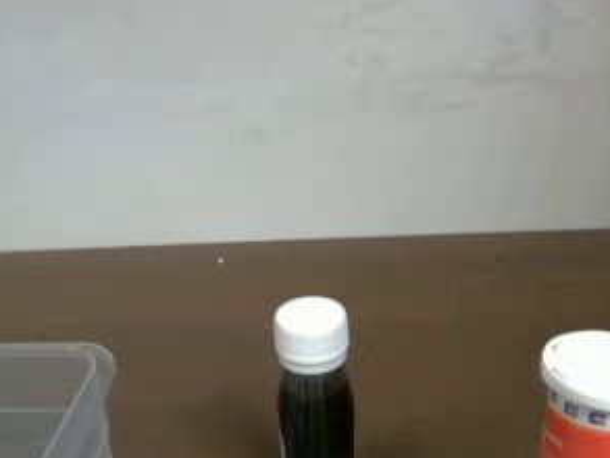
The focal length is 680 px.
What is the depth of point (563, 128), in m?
0.538
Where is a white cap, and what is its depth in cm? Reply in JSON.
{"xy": [311, 327], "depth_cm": 26.7}
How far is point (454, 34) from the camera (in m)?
0.516
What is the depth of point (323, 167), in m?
0.581
